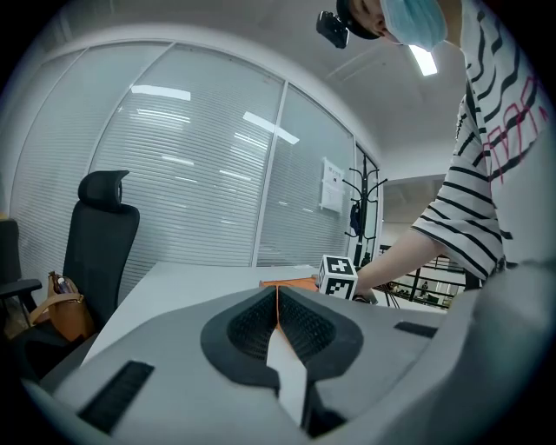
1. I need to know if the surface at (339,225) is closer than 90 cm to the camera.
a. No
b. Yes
a
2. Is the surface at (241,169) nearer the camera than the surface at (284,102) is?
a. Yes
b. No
a
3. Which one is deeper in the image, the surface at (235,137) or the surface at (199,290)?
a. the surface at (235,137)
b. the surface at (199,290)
a
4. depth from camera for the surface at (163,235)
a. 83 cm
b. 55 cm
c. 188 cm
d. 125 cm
b
